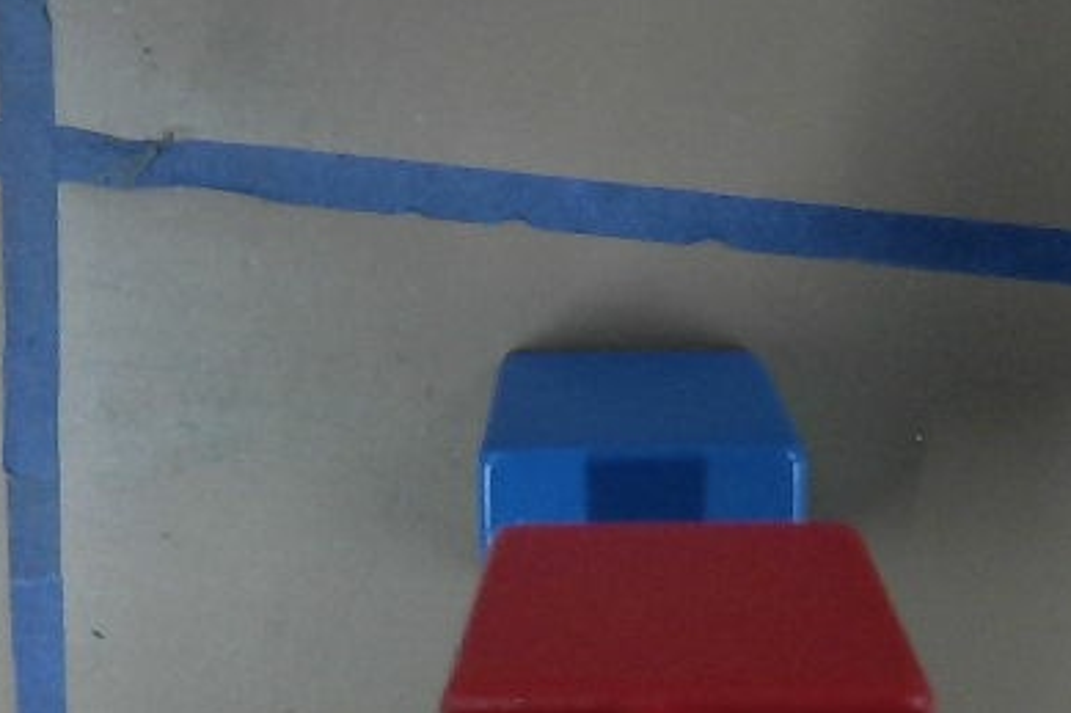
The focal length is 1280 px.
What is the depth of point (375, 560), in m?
0.248
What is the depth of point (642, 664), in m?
0.131
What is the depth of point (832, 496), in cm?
24.4
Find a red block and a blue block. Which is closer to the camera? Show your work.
Red block: pixel (689, 706), depth: about 12.5 cm
Blue block: pixel (604, 436), depth: about 19.5 cm
Depths: 12.5 < 19.5
Closer to the camera: red block
